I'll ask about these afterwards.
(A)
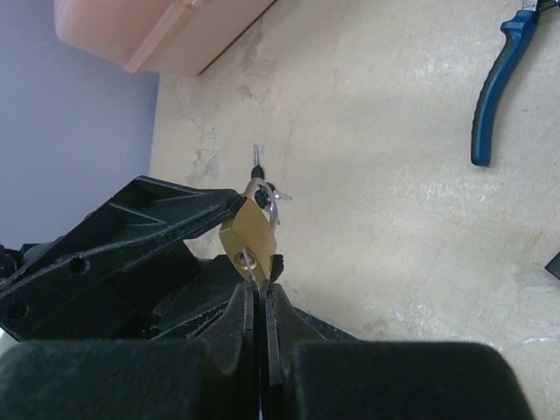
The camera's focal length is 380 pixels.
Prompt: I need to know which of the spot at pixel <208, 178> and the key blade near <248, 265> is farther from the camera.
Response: The spot at pixel <208, 178>

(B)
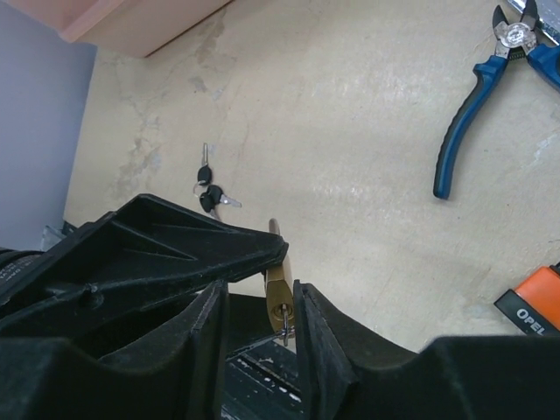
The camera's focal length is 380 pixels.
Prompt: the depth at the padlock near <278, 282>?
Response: About 160 mm

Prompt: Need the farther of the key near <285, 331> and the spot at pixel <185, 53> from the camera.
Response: The spot at pixel <185, 53>

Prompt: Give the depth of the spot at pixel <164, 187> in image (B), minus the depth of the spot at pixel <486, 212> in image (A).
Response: 212 mm

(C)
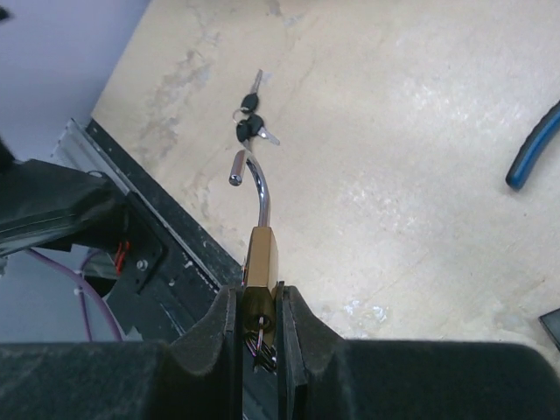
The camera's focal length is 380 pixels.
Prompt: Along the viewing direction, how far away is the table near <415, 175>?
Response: About 310 mm

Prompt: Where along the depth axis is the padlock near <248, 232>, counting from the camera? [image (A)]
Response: About 174 mm

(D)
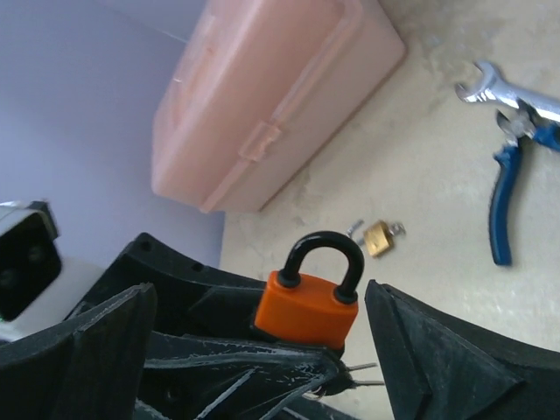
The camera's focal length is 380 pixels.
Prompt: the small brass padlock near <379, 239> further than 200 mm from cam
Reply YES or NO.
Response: YES

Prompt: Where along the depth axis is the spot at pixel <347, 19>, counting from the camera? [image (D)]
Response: About 431 mm

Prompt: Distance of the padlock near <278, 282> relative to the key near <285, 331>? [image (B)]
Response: About 26 mm

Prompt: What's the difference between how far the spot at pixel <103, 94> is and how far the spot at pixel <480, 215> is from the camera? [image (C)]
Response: About 362 mm

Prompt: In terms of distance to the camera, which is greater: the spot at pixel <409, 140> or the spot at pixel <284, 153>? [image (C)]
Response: The spot at pixel <284, 153>

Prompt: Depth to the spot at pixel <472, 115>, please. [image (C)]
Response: About 296 mm

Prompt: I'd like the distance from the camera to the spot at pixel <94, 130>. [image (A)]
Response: About 700 mm

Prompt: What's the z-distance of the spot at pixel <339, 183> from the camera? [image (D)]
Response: About 568 mm

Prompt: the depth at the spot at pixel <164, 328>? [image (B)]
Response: About 90 mm

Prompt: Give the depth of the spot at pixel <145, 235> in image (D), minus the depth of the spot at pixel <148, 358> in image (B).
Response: 146 mm

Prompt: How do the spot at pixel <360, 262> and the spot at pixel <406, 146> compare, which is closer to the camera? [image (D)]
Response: The spot at pixel <360, 262>

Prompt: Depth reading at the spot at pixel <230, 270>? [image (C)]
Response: About 393 mm

